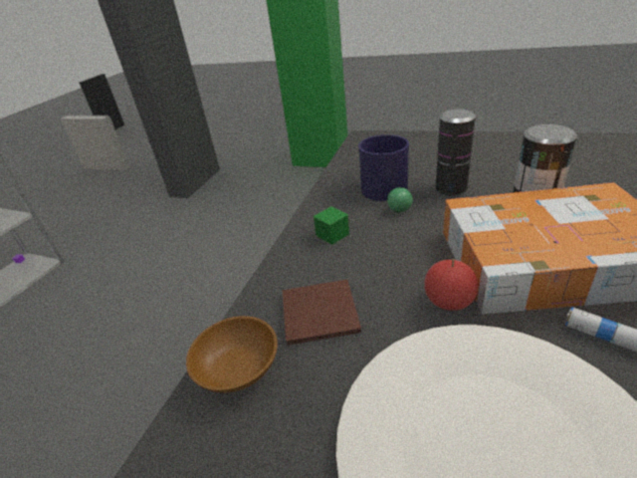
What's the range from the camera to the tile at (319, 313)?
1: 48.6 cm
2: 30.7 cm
1
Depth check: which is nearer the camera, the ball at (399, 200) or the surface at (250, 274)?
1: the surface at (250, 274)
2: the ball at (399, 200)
2
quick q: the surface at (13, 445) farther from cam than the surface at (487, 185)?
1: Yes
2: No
1
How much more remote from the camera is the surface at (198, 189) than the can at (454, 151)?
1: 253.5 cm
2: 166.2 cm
2
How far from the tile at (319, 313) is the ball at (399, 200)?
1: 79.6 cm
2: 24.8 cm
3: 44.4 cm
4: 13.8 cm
2
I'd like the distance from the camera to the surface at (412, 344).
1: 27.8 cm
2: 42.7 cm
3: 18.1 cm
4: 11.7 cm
2
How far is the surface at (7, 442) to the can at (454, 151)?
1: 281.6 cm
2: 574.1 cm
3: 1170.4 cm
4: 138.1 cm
4
